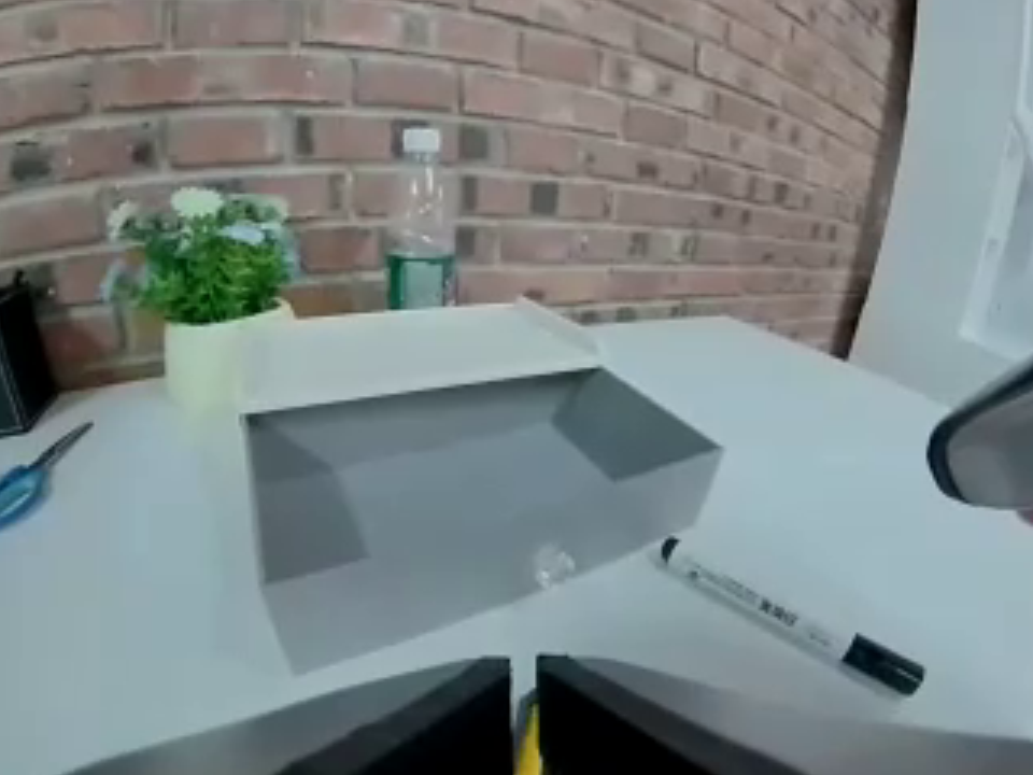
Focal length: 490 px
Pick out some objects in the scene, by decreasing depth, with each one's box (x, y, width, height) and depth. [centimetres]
clear plastic bottle: [384, 126, 71, 184]; 41.8 cm
white container: [165, 304, 129, 113]; 35.6 cm
potted white flower plant: [103, 187, 194, 223]; 34.1 cm
gray open box: [242, 355, 478, 317]; 26.9 cm
black and white marker: [659, 536, 267, 162]; 19.0 cm

